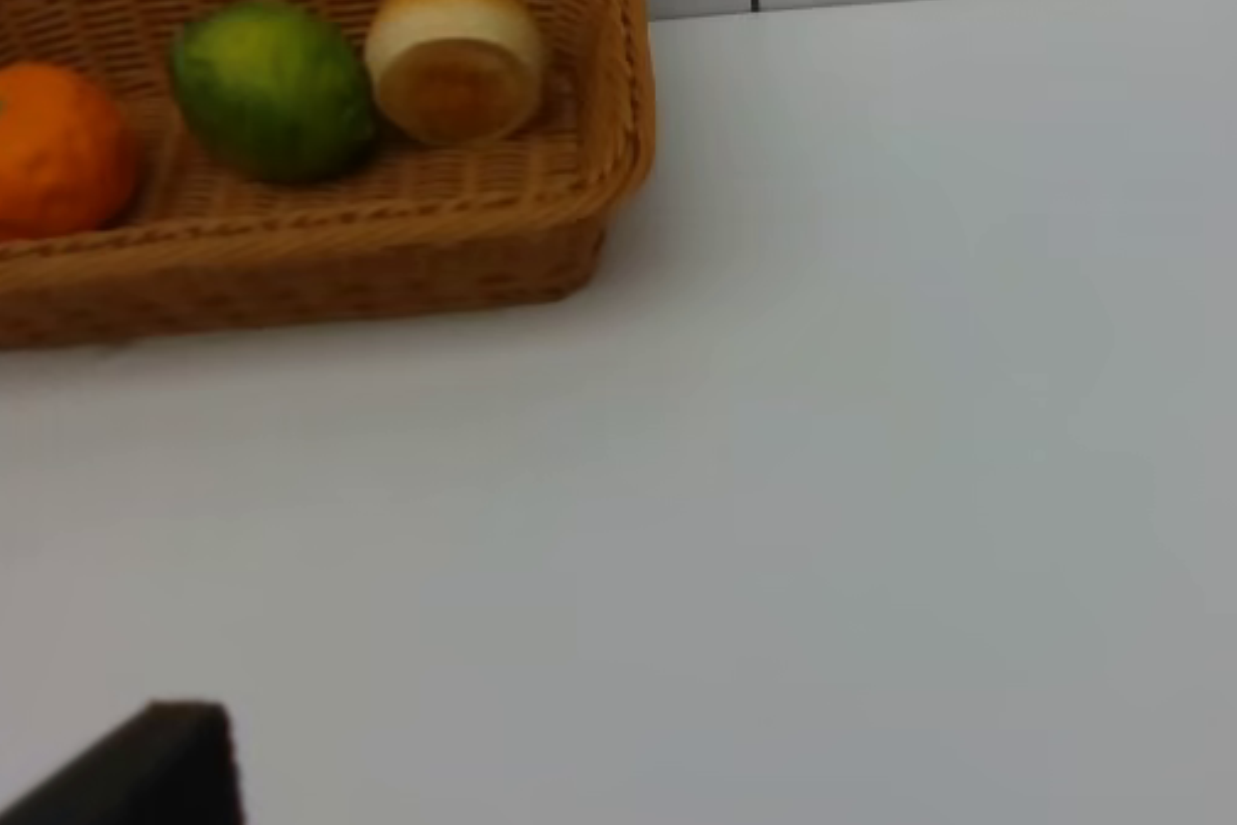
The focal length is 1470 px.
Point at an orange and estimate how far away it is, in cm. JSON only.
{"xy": [42, 165], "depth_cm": 55.2}
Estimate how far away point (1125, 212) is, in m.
0.565
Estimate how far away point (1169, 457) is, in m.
0.478
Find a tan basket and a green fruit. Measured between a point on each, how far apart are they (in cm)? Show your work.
Tan basket: pixel (452, 227), depth ≈ 48.6 cm
Green fruit: pixel (268, 79), depth ≈ 55.4 cm
Difference in the image plane ≈ 10.1 cm
Depth difference = 55.4 - 48.6 = 6.8 cm
Total distance = sqrt(difference in the image plane^2 + depth difference^2) = sqrt(10.1^2 + 6.8^2) = 12.2 cm
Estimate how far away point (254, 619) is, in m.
0.455
